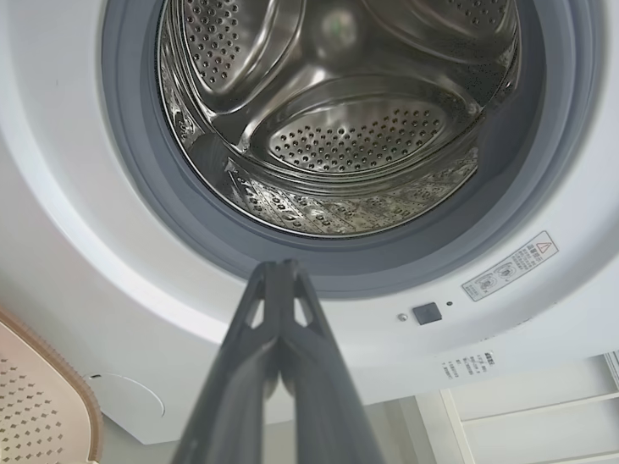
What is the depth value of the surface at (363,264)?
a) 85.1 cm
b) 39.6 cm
b
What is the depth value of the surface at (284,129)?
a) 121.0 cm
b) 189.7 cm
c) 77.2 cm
c
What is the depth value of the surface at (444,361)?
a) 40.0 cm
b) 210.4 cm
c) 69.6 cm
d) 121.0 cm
a
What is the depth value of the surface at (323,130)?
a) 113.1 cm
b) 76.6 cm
b
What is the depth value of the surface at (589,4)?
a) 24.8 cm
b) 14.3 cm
a
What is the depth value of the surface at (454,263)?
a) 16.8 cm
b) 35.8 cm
b
